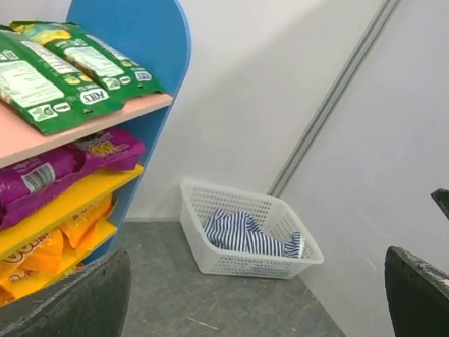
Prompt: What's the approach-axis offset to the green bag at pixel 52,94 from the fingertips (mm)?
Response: 294 mm

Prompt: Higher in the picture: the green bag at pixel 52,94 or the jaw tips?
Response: the green bag at pixel 52,94

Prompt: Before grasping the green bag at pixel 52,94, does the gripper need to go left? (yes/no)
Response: yes

